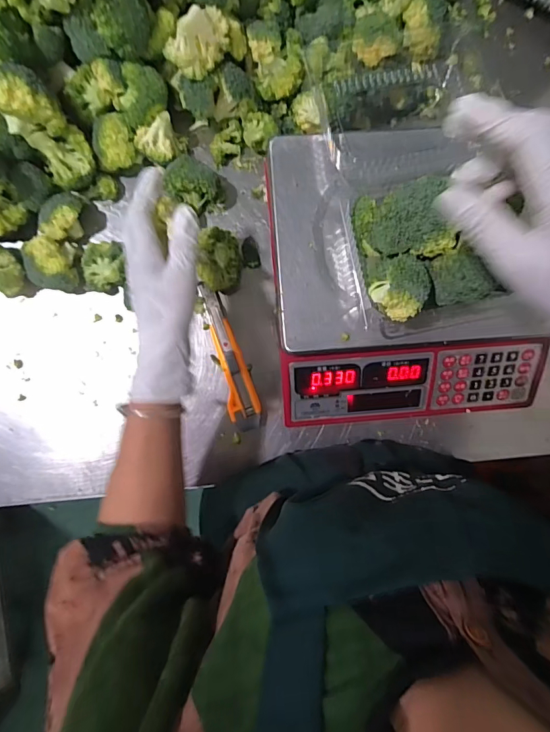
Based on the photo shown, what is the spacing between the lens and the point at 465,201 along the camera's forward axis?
0.248 meters

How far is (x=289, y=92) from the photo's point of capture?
1.638 ft

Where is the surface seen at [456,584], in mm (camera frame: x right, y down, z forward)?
(106, 129, 247)

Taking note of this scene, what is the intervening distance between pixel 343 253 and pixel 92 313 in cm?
31.2

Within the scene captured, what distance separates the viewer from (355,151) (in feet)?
1.398

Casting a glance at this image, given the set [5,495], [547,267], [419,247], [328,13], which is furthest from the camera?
[5,495]

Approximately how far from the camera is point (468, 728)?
0.192 meters

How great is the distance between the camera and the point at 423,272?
346 mm

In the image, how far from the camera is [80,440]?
526 mm

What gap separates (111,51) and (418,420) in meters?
0.544

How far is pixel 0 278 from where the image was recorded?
0.479m

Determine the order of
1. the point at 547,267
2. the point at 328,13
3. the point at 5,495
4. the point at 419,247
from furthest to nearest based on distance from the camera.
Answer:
the point at 5,495
the point at 328,13
the point at 419,247
the point at 547,267

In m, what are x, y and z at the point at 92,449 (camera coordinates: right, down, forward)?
(-0.228, 0.105, 0.526)

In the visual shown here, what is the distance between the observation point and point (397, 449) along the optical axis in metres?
0.482

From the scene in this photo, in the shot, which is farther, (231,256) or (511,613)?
(231,256)

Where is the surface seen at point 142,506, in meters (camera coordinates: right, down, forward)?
(-0.114, 0.121, 0.362)

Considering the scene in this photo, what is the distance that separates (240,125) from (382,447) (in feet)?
1.372

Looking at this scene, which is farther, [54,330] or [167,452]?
[54,330]

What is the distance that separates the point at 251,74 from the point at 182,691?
0.601 metres

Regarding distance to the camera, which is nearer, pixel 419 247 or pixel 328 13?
pixel 419 247

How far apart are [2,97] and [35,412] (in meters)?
0.338

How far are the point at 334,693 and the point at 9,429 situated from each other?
0.481 metres

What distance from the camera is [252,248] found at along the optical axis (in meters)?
0.525
